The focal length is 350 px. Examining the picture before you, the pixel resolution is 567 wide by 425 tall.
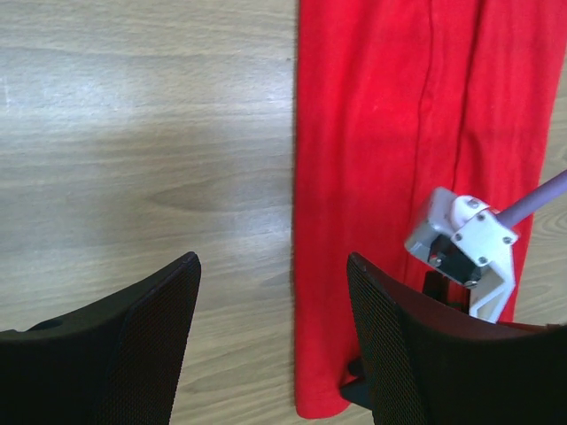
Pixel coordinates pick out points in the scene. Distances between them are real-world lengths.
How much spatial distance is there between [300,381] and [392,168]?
17.7 cm

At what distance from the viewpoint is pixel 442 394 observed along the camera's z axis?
6.0 centimetres

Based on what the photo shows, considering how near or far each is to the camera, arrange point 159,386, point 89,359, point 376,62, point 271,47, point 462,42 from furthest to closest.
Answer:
point 462,42, point 376,62, point 271,47, point 159,386, point 89,359

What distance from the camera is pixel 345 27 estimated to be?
22.0cm

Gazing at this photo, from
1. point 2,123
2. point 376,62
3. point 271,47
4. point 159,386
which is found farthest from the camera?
point 376,62

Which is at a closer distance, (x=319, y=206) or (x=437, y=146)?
(x=319, y=206)

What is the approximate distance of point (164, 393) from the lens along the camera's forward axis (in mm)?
108

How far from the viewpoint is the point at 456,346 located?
0.177ft

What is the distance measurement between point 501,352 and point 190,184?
7.55 inches

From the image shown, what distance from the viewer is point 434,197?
0.580ft

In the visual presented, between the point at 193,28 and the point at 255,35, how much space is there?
0.036 metres

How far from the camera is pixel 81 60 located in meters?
0.177

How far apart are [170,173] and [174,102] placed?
4.1 cm

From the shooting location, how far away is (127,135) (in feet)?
0.633

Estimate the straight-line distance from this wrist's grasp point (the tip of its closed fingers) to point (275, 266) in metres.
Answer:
0.098

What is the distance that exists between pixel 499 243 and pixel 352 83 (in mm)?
137

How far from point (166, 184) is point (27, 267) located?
87 mm

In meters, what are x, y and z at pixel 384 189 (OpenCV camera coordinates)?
(0.075, -0.021, 0.264)

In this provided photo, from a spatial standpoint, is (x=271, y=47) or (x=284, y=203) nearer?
(x=271, y=47)

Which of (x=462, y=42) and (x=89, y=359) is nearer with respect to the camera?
(x=89, y=359)

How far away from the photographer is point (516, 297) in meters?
0.350

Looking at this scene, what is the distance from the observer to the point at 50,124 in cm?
17.8

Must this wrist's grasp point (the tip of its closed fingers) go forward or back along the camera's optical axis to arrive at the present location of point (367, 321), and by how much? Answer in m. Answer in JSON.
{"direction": "back", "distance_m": 0.036}

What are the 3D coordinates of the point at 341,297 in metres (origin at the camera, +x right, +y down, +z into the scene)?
(0.043, 0.063, 0.268)

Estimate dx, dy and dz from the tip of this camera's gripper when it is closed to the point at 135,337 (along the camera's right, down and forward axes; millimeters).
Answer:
(-32, 12, -62)

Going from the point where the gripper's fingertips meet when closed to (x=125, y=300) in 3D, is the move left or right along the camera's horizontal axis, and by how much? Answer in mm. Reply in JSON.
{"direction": "left", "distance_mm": 37}

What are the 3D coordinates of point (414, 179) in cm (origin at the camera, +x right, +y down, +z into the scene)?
(10.1, -3.0, 27.3)
